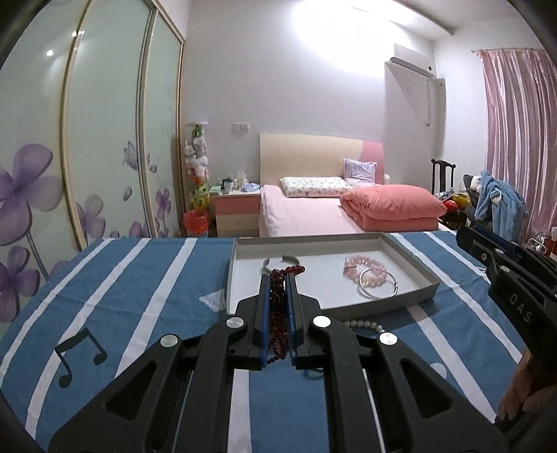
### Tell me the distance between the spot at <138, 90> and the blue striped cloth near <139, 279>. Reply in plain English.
Around 149 centimetres, point to point.

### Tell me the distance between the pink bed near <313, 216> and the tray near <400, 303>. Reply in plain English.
Around 125 centimetres, point to point.

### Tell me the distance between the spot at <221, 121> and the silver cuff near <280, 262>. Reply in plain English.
Around 210 centimetres, point to point.

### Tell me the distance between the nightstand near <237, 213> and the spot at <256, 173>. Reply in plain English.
Around 52 centimetres, point to point.

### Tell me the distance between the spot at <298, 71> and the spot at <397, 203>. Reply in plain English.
Around 178 centimetres, point to point.

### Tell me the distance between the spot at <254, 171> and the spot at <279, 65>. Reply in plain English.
Around 125 centimetres, point to point.

